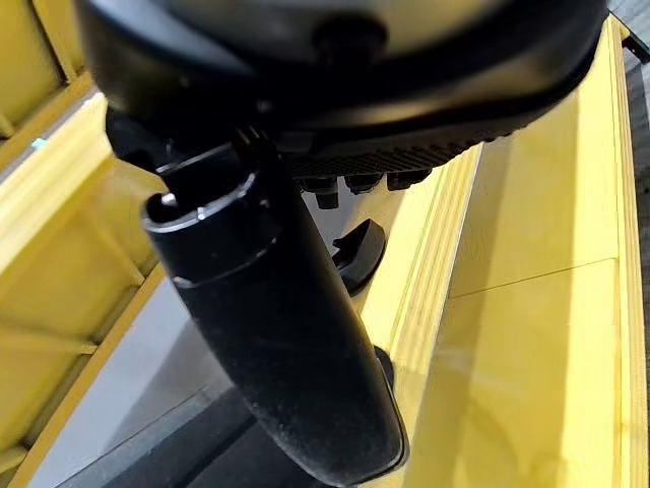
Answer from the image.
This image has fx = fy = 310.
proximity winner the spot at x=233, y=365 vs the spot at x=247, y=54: spot at x=247, y=54
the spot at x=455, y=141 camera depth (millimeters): 61
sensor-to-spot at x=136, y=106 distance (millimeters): 51
